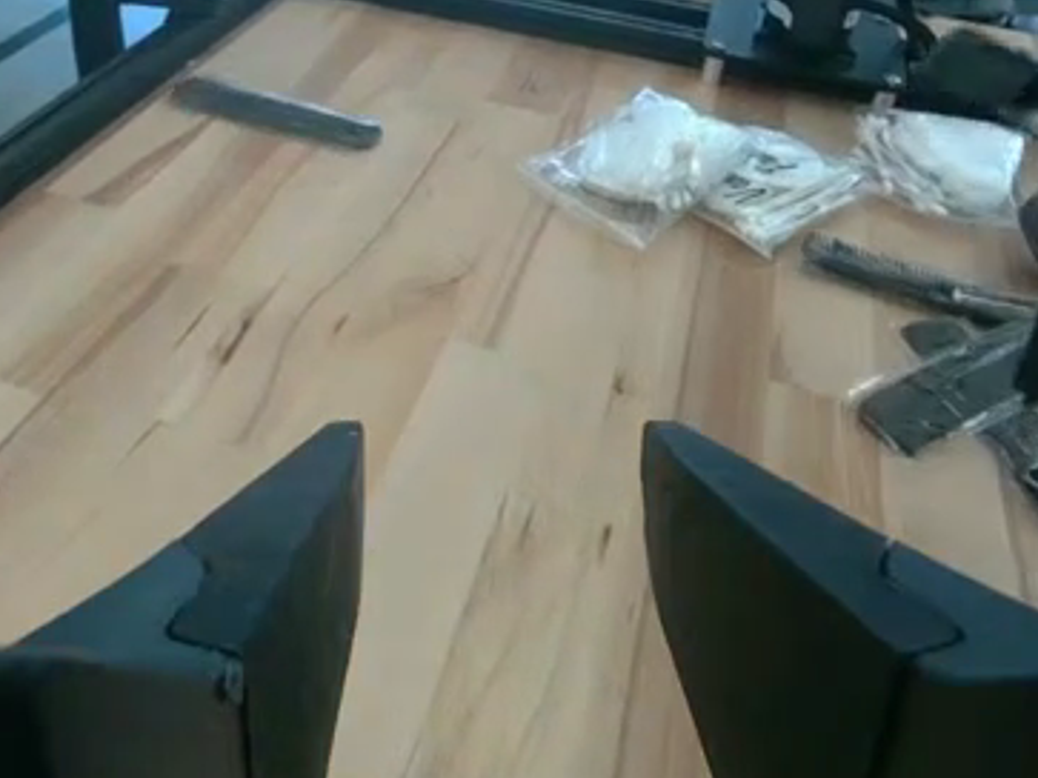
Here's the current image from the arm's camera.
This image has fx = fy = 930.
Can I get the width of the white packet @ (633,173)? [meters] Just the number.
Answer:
0.081
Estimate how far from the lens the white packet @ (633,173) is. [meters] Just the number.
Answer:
0.469
